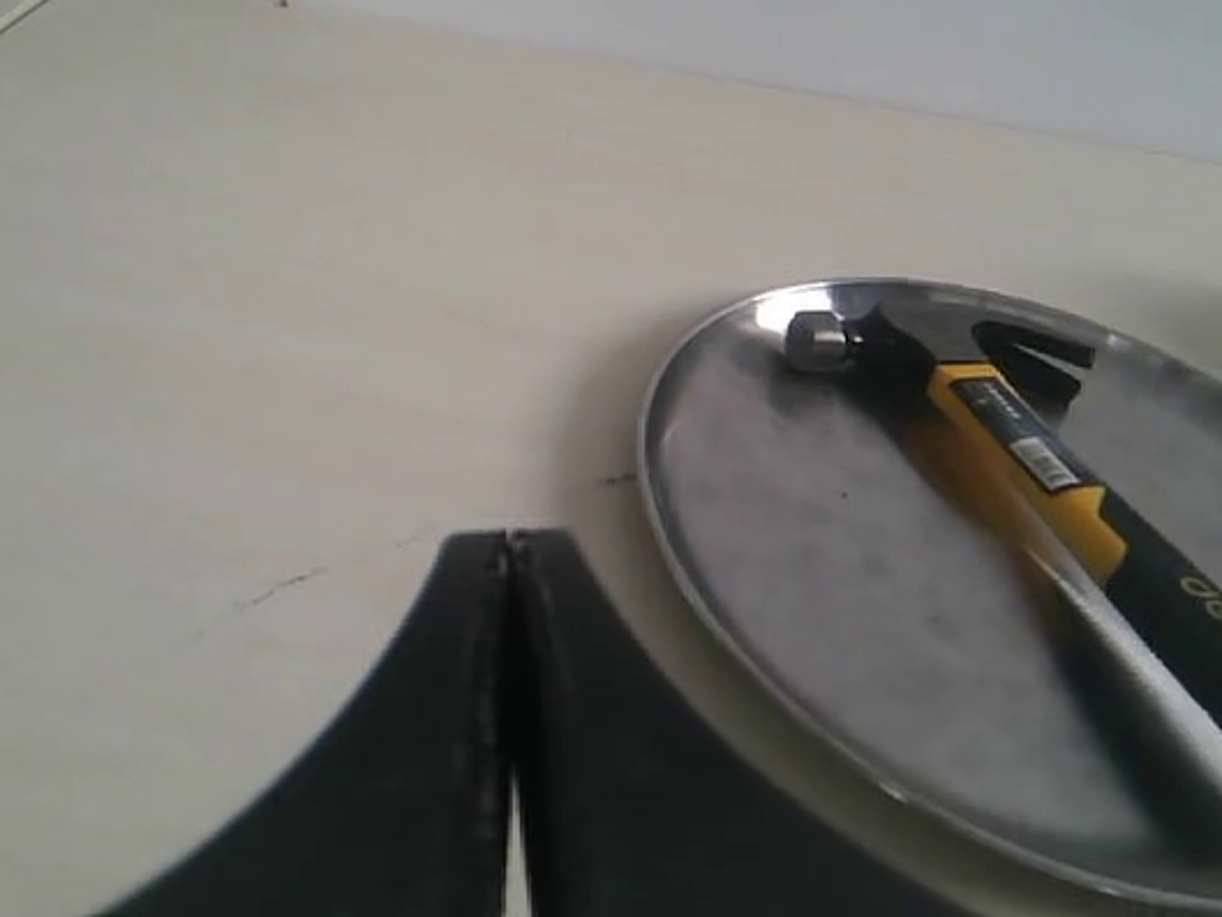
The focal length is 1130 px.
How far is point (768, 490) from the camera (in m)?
0.38
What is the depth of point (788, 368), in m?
0.44
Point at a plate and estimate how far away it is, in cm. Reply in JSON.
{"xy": [895, 627], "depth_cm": 34.4}
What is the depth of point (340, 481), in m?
0.37
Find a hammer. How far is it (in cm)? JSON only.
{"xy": [904, 349], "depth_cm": 43.2}
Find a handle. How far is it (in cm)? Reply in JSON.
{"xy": [1176, 606], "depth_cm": 32.3}
